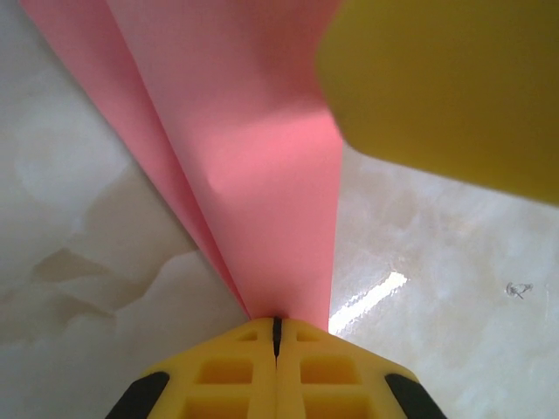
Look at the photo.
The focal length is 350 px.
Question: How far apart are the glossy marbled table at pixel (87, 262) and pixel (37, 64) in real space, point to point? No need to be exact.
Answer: 5 centimetres

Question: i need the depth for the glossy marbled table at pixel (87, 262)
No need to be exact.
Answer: 8 centimetres

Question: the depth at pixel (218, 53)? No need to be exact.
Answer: 8 centimetres

